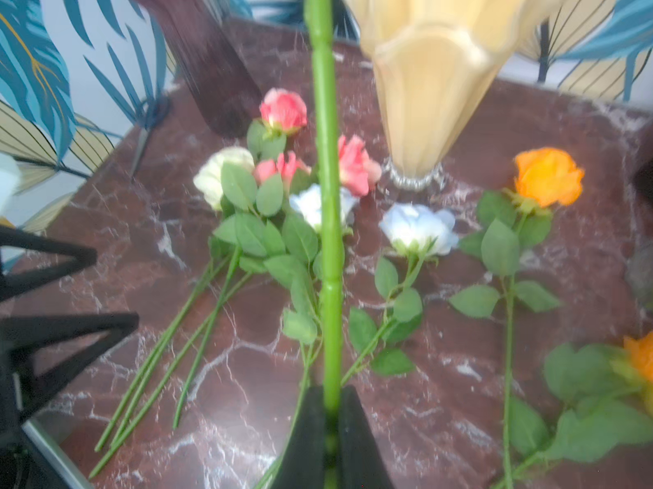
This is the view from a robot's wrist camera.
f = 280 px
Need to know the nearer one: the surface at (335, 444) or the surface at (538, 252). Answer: surface at (335, 444)
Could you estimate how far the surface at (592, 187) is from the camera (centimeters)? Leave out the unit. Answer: 35
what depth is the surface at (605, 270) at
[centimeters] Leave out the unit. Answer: 31
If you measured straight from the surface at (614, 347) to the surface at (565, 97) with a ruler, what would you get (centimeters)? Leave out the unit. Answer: 33
